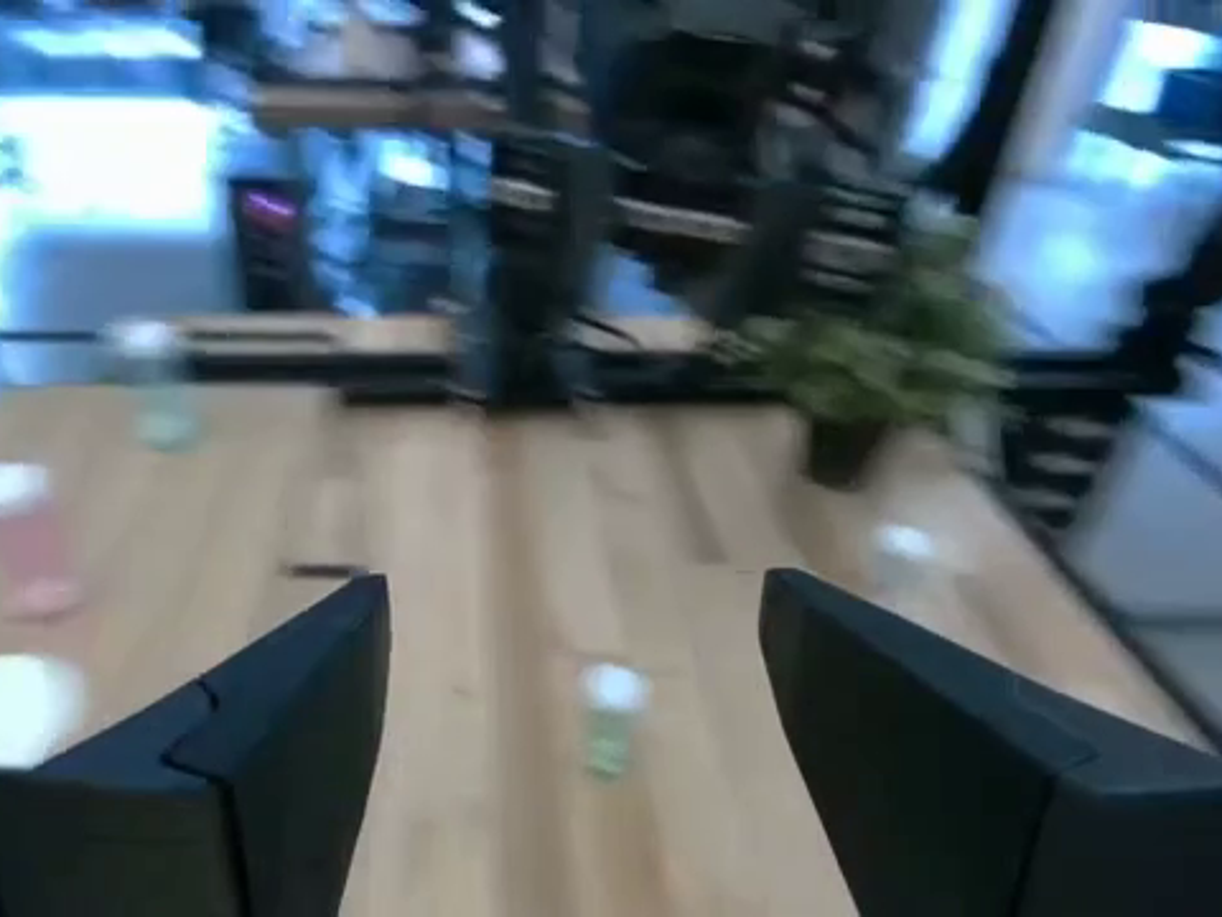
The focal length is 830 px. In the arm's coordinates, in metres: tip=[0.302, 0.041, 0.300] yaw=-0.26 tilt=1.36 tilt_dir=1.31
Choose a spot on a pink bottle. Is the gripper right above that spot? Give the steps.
Pink bottle: pixel (1, 492)
Going straight down, the gripper lands: below the picture
Offset right in the picture: about -0.194 m
Offset up in the picture: about 0.170 m
Picture right, in the arm's axes = (cos(yaw), sin(yaw)) = (cos(-0.26), sin(-0.26)) = (0.966, -0.257)
Picture up, in the arm's axes = (-sin(yaw), cos(yaw)) = (0.257, 0.966)
Move = offset right * picture right + offset up * picture up = -0.194 * (0.966, -0.257) + 0.170 * (0.257, 0.966) = (-0.144, 0.214) m
Target = tip + move = (0.302, 0.041) + (-0.144, 0.214) = (0.158, 0.255) m
Distance to move = sqrt((-0.144)^2 + 0.214^2) = 0.258 m
Lined up (within 0.02 m)? 0.258 >= 0.02, so no
